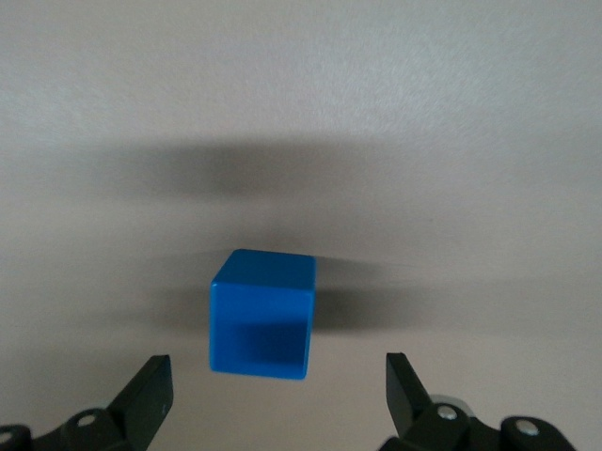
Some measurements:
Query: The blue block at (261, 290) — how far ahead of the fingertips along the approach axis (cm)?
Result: about 1.8 centimetres
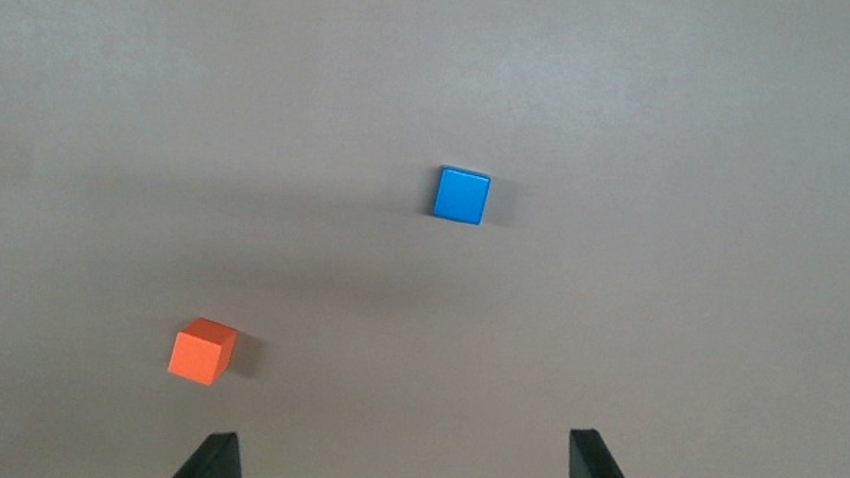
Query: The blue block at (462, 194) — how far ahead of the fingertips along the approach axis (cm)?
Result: about 41.4 centimetres
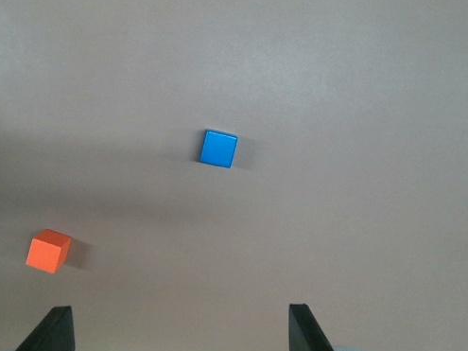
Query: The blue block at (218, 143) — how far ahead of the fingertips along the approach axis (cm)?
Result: about 41.2 centimetres
